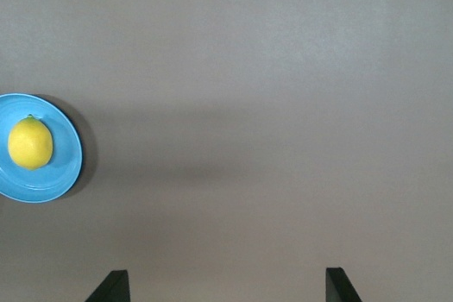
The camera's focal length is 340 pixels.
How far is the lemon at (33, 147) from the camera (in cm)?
53.1
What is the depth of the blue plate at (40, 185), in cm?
62.0
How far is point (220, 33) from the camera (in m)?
0.56
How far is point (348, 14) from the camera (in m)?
0.55
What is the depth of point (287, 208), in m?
0.63
